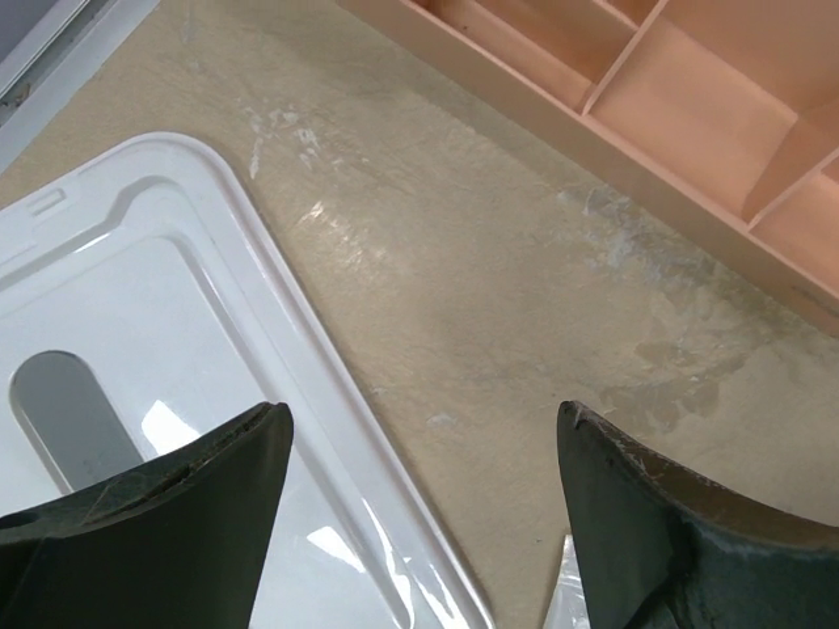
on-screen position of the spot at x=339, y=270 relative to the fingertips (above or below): Above.
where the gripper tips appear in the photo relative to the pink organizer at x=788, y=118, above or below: Below.
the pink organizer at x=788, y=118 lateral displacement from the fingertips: Right by 5.8 inches.
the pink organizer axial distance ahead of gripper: 5.4 inches.
